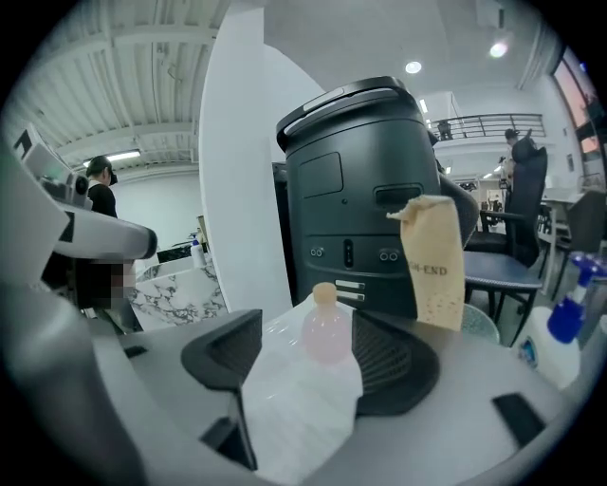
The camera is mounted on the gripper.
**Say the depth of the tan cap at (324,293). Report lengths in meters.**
about 0.169 m

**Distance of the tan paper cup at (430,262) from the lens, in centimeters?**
about 6.2 cm

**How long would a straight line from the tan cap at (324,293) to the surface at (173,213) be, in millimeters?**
about 3501 mm

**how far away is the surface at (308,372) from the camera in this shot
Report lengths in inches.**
about 5.8 in

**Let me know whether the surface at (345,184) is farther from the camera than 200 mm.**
yes

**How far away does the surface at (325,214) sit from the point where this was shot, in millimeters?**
about 439 mm

